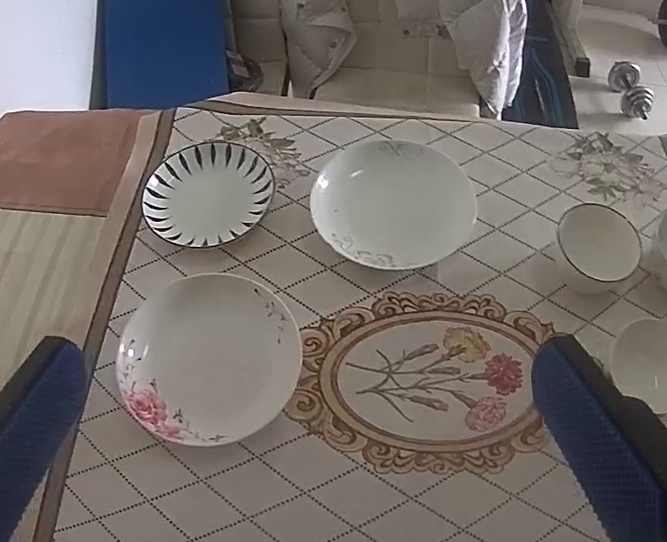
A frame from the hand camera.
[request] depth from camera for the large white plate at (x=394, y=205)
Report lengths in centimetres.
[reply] 71.0 cm
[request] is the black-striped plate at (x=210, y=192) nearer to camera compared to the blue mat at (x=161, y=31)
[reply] Yes
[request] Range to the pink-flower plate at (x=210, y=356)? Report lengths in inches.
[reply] 23.3 in
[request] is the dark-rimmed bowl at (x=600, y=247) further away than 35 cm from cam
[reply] Yes
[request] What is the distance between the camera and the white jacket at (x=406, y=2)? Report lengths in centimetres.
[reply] 113.7 cm
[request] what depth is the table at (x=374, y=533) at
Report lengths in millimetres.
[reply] 497 mm
